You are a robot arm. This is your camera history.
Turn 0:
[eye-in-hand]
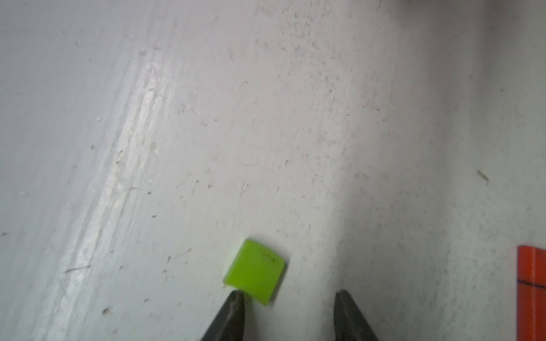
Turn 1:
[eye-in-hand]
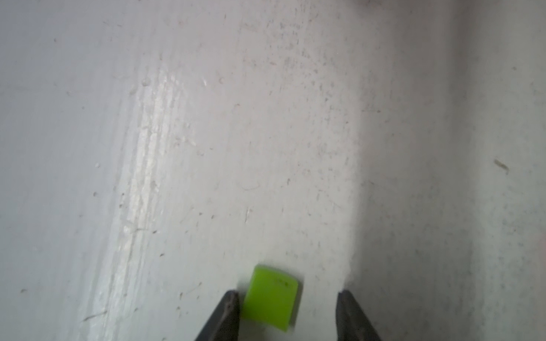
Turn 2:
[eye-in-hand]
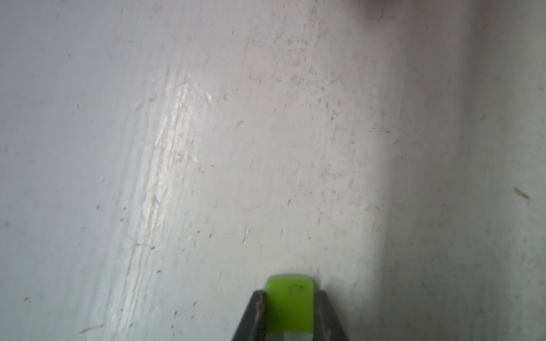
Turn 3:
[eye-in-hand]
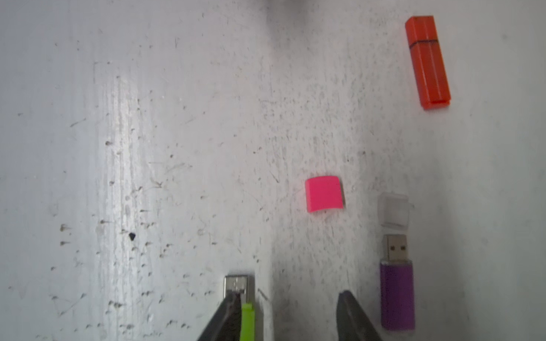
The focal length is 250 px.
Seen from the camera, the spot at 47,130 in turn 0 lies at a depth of 0.100 meters.
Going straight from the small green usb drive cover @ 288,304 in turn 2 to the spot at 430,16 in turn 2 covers 0.138 meters.
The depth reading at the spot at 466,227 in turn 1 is 0.111 meters.
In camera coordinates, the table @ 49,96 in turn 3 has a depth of 0.134 meters.
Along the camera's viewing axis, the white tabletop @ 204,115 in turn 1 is 0.110 meters out.
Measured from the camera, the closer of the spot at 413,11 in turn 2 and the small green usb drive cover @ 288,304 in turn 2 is the small green usb drive cover @ 288,304 in turn 2.
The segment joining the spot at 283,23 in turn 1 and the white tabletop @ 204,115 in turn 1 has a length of 0.056 meters.
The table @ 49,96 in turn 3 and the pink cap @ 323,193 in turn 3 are 0.148 meters apart.
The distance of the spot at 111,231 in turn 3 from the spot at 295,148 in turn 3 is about 0.101 meters.
